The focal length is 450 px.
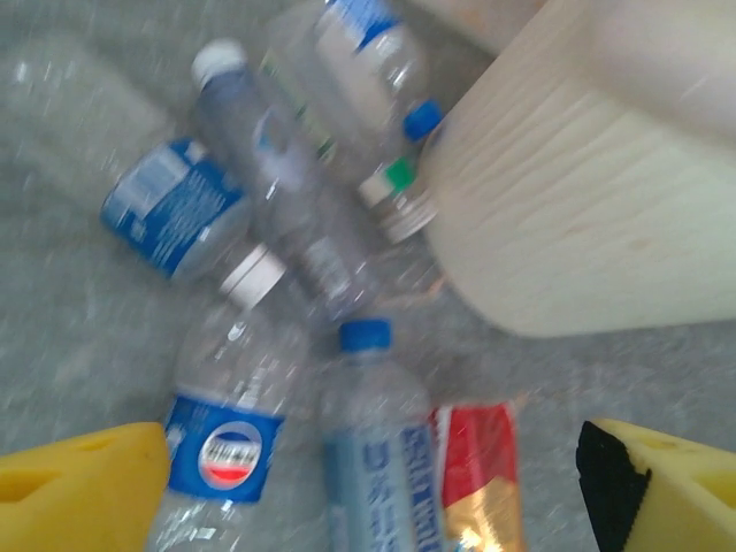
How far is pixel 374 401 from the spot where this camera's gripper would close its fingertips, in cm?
15.7

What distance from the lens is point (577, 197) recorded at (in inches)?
9.18

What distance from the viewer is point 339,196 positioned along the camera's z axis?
33.3 cm

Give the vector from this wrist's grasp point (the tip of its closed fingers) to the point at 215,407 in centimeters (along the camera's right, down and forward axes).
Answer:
(-6.9, 2.5, 11.3)

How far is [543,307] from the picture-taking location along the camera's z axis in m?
0.310

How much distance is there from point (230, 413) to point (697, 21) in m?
0.238

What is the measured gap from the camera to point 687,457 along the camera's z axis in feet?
0.236

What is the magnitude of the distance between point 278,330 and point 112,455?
0.158 meters

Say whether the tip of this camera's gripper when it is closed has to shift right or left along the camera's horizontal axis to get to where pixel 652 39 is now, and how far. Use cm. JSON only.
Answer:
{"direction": "right", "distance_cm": 10.5}

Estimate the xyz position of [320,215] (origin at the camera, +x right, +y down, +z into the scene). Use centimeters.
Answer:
(-2.5, -3.6, 26.6)

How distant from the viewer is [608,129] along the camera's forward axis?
0.673ft

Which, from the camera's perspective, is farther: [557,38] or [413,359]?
[413,359]

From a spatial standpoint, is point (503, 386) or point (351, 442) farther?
point (503, 386)

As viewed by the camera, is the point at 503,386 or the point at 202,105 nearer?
the point at 202,105

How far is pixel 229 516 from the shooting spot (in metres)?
0.246

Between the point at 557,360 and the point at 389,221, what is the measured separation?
197 mm

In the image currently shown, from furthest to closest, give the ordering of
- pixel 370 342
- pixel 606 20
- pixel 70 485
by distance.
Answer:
pixel 370 342
pixel 606 20
pixel 70 485

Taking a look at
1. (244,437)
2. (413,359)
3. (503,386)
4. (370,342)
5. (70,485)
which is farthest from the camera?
(503,386)

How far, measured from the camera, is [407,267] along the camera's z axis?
34.4 cm

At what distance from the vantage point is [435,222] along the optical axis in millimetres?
340

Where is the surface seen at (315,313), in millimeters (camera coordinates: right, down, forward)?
(-27, 21, 260)

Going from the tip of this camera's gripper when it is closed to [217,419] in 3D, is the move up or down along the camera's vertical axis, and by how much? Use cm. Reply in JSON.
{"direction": "down", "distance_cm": 3.0}

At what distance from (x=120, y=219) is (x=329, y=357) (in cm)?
14.8

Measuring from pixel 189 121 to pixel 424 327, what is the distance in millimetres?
217

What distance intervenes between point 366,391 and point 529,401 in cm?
17.7

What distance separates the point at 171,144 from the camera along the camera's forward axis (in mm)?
226

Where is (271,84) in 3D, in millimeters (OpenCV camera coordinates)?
(-57, -122, 286)
